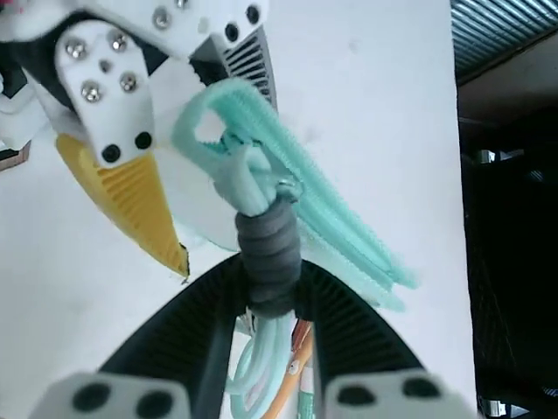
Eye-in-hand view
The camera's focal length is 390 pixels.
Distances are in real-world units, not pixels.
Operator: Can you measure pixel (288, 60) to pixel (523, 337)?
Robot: 25.2 inches
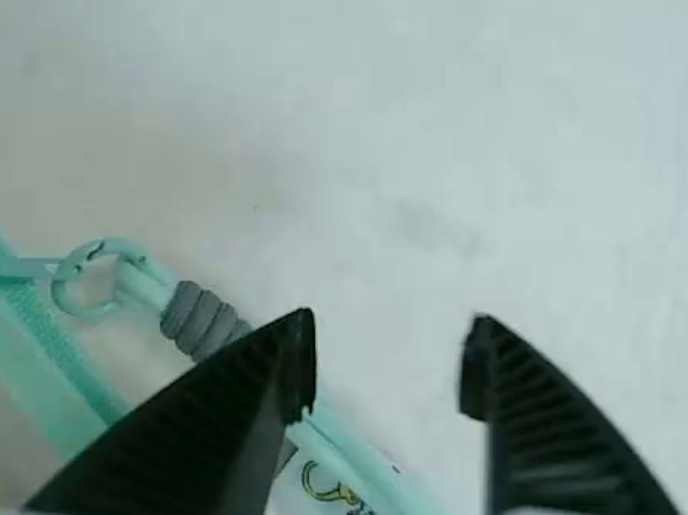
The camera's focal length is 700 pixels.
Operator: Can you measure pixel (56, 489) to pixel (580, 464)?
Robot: 2.5 inches
